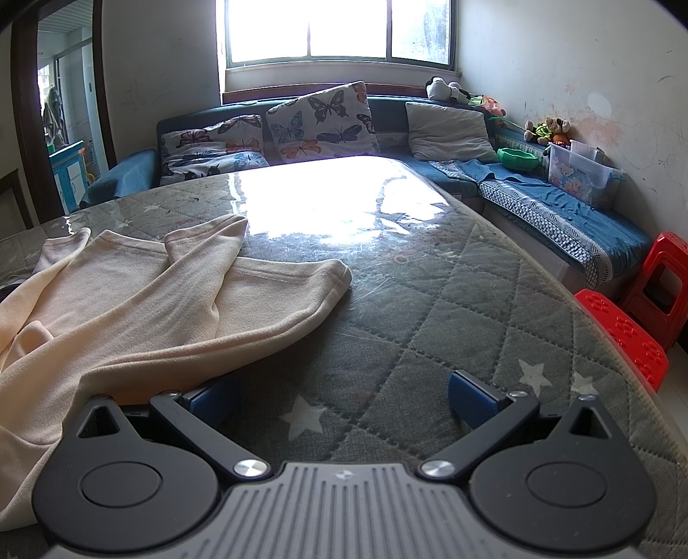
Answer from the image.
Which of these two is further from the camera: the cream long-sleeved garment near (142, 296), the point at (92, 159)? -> the point at (92, 159)
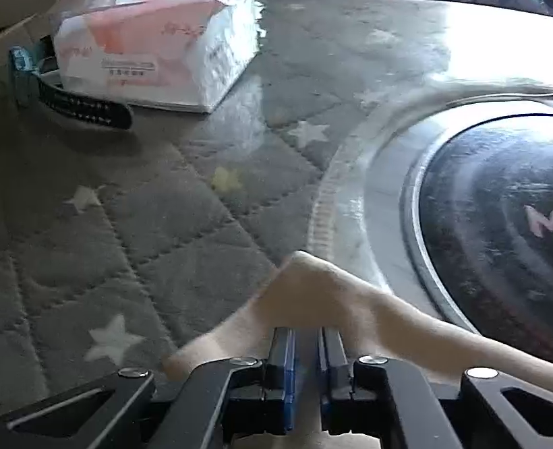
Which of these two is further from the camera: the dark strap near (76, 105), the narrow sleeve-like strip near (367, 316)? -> the dark strap
